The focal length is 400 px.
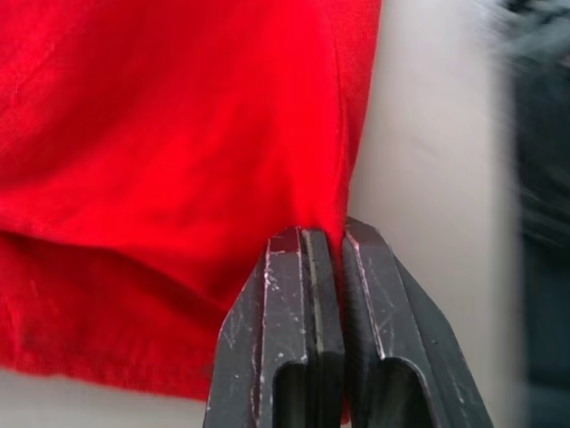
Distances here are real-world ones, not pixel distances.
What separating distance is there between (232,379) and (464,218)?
10.0 cm

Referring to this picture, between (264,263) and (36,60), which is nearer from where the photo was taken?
(264,263)

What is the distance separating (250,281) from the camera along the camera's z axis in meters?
0.069

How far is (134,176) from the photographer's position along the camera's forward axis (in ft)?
0.334

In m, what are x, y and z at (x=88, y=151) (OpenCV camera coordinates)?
(-0.052, -0.016, 0.103)

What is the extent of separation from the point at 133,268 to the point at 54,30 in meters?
0.071

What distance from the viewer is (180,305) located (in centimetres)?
9.0

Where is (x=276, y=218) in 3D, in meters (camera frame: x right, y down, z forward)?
(-0.002, 0.001, 0.098)

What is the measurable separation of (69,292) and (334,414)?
0.208 ft

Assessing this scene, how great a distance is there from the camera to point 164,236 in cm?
9.3

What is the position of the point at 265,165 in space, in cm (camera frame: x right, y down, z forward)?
(-0.5, -1.3, 10.5)

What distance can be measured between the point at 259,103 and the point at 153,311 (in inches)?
2.45

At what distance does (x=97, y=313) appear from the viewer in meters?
0.087

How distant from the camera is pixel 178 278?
0.090 metres

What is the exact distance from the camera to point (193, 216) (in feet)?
0.322

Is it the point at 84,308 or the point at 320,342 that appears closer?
the point at 320,342

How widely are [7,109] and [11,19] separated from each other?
3.0 cm

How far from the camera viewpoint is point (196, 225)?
97mm

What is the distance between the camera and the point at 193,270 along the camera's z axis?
0.297 feet

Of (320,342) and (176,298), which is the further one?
(176,298)
